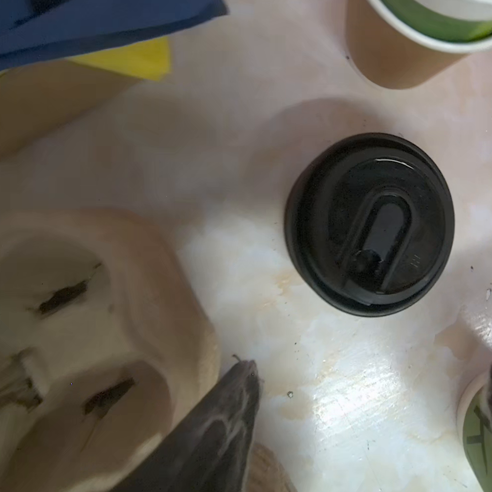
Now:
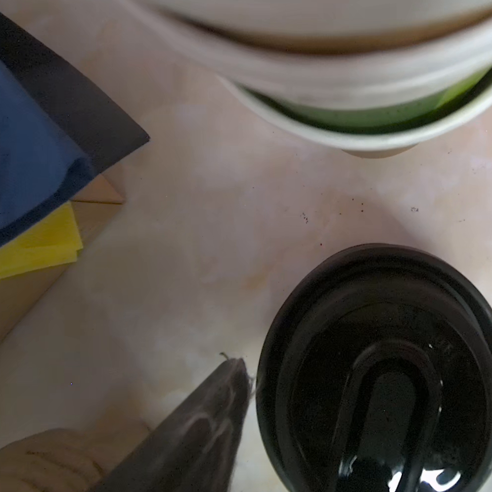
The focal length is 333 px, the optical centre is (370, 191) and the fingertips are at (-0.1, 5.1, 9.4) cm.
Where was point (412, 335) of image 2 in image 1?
[405, 186]
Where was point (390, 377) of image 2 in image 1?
[389, 206]
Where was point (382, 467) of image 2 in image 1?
[377, 255]
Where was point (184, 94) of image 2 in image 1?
out of view
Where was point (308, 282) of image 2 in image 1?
[334, 149]
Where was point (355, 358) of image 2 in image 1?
[370, 191]
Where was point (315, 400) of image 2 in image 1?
[341, 209]
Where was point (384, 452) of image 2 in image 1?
[380, 247]
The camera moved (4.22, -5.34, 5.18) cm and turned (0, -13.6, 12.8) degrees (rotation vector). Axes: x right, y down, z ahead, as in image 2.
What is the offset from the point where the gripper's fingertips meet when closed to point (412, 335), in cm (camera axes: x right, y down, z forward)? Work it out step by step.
Same point in image 1: (405, 186)
Lens distortion: small
Corrected for the turn = (405, 186) rotated by (0, 13.6, -12.8) degrees = (486, 169)
Shift in y = 169 − 335 = -166 px
Pixels from centre = 169 − 191 = -22 px
Depth = (focal length × move down − pixels from centre × move ahead) / shift = (333 × (-5.34) − (-22) × 5.18) / (-166) = (-1778.22 − (-113.96)) / (-166) = -1664.26 / (-166) = 10.0 cm
Right of the camera ≈ 1.3 cm
Down from the camera ≈ 4.1 cm
Offset = (right, down, depth) − fingertips = (1.3, 4.1, 10.0) − (-0.1, 5.1, 9.4) = (1.4, -1.0, 0.6) cm
Between the fingers? maybe
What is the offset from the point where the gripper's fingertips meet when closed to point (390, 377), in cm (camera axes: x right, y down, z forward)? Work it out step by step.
Same point in image 1: (389, 206)
Lens distortion: small
Corrected for the turn = (389, 206) rotated by (0, 13.6, -12.8) degrees = (473, 193)
Shift in y = 193 − 377 = -184 px
Pixels from centre = 193 − 191 = 2 px
Depth = (focal length × move down − pixels from centre × move ahead) / shift = (333 × (-5.34) − 2 × 5.18) / (-184) = (-1778.22 − 10.36) / (-184) = -1788.58 / (-184) = 9.7 cm
Right of the camera ≈ 0.6 cm
Down from the camera ≈ 5.1 cm
Offset = (right, down, depth) − fingertips = (0.6, 5.1, 9.7) − (-0.1, 5.1, 9.4) = (0.7, 0.0, 0.3) cm
Between the fingers? yes
